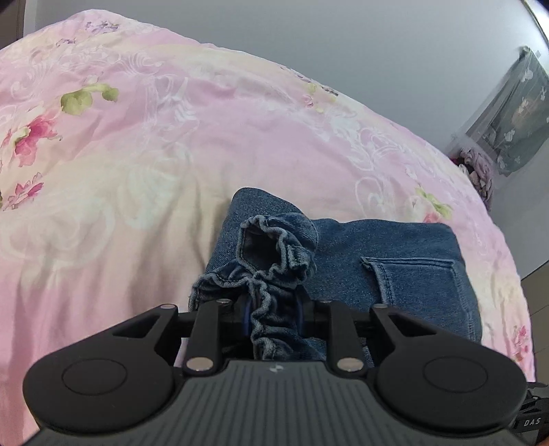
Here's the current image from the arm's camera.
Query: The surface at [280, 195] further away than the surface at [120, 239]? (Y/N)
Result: Y.
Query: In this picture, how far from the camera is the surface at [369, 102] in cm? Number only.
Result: 156.2
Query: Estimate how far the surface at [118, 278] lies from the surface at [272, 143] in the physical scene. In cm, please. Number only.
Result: 23.1
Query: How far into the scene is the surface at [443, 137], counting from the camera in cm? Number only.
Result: 163.4
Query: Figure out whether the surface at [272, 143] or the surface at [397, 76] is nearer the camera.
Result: surface at [272, 143]
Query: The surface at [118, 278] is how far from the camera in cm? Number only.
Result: 16.1
